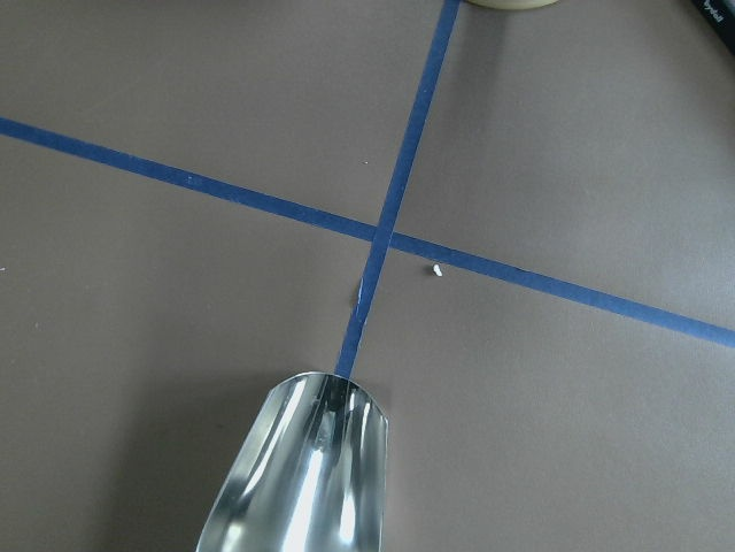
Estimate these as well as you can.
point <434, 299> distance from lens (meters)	0.33
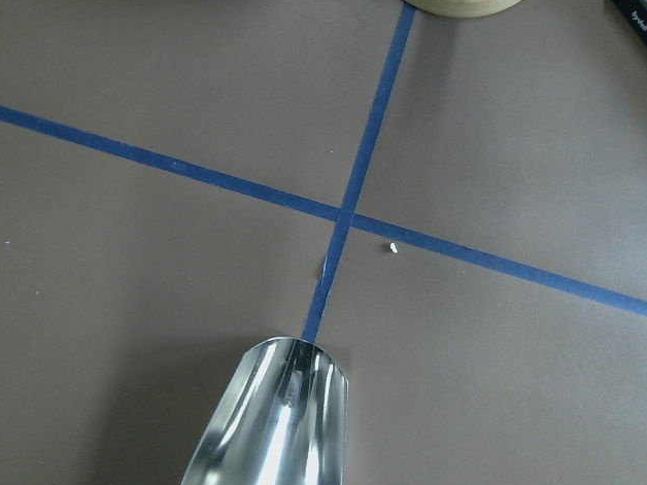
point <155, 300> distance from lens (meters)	0.32
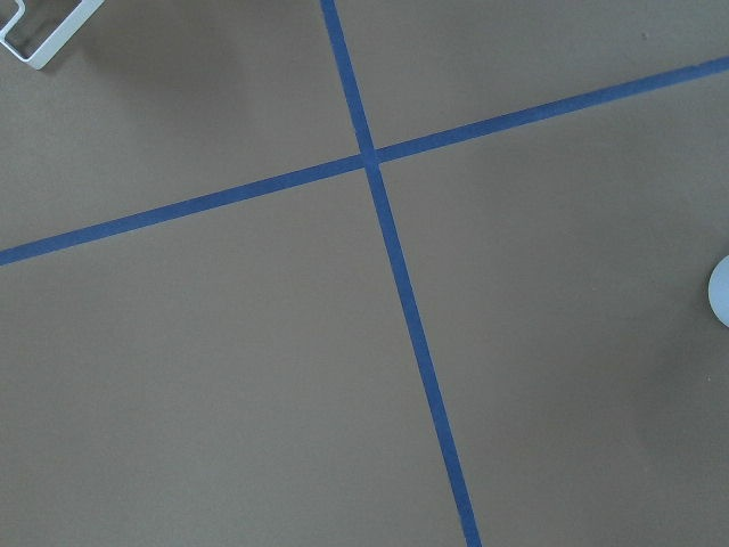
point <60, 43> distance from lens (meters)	0.36
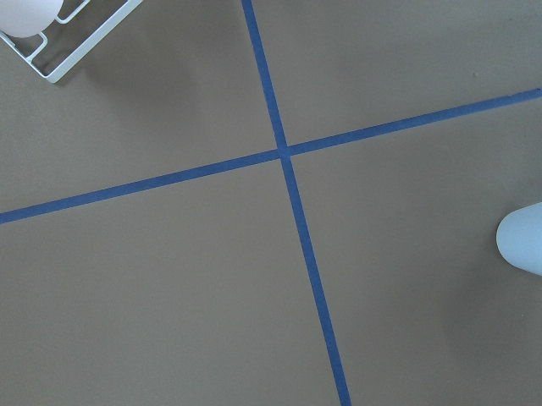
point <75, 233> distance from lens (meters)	0.37
